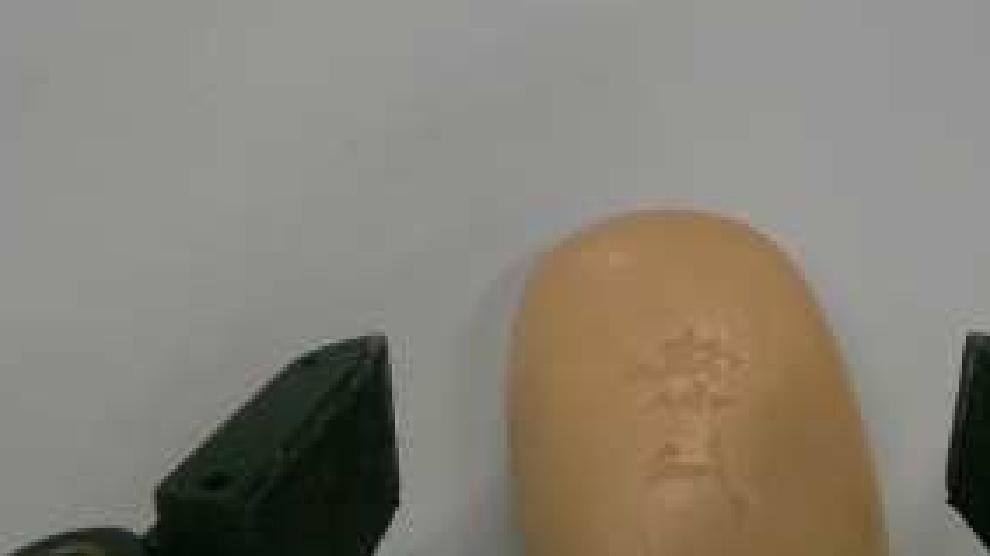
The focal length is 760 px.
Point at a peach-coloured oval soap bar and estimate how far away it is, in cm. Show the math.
Position in the image: (704, 543)
Edges: (518, 510), (868, 462)
Span in pixels = √((868 − 518)² + (510 − 462)²) = 353 px
Actual span ≈ 5.6 cm
Distance = focal length × actual span ÷ span in pixels = 760 × 5.6 ÷ 353 = 12.1 cm
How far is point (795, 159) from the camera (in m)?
0.170
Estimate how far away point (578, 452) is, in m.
0.118
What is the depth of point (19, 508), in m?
0.137
